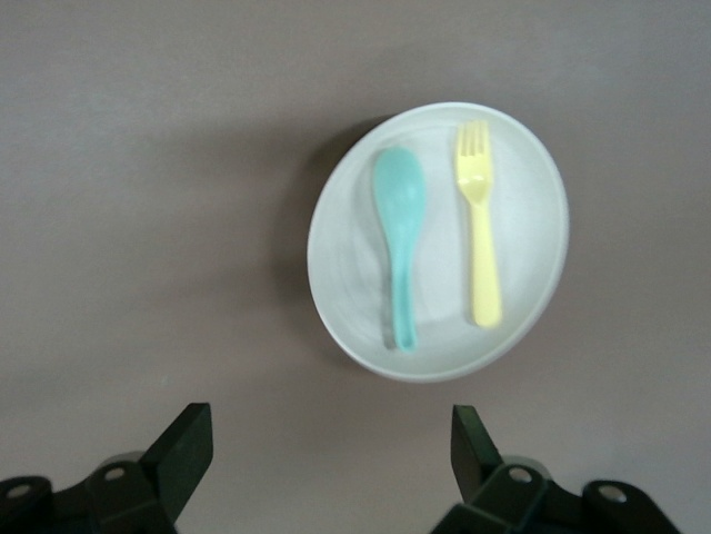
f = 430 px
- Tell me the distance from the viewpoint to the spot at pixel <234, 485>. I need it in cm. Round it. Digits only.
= 33
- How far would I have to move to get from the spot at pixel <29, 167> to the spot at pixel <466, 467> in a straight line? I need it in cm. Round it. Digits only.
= 27
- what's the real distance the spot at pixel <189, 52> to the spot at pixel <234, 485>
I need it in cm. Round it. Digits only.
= 30
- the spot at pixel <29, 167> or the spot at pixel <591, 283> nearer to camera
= spot at pixel <29, 167>
